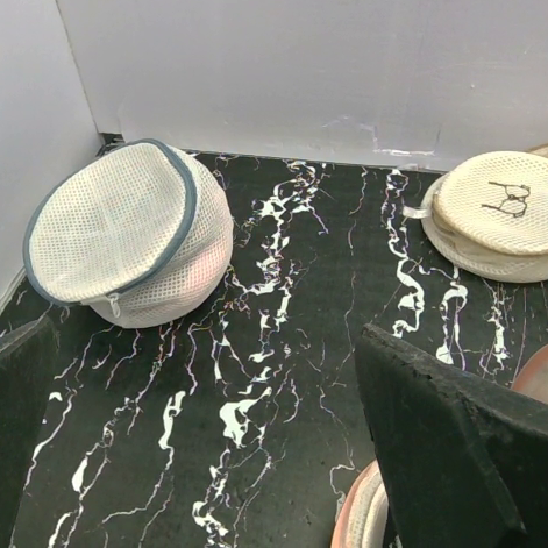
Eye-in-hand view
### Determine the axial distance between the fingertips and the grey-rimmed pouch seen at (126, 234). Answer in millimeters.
214 millimeters

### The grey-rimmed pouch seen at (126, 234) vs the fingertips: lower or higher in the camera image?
higher

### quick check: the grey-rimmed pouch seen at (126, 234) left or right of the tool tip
left

